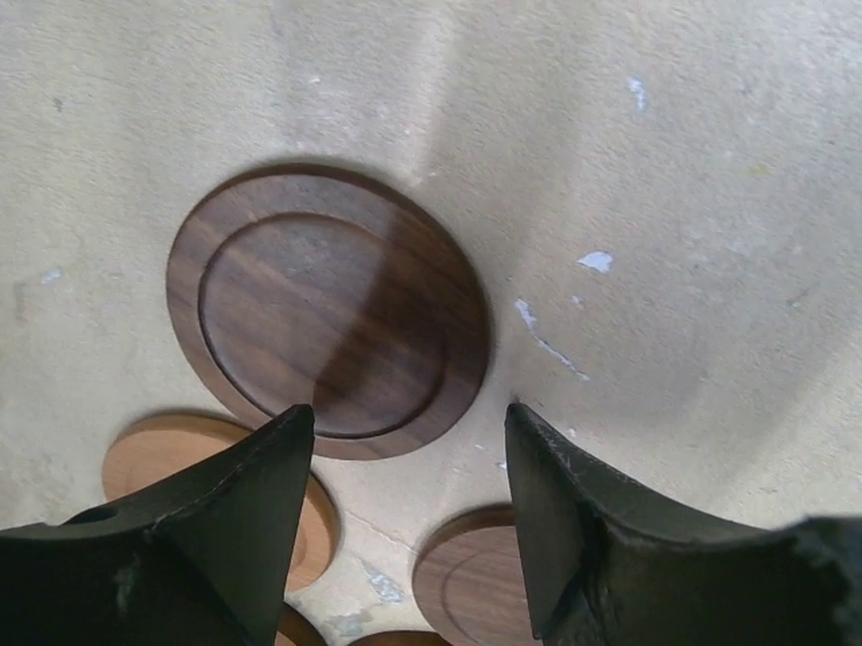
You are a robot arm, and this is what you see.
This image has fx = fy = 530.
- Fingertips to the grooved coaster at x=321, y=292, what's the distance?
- Around 4.2 cm
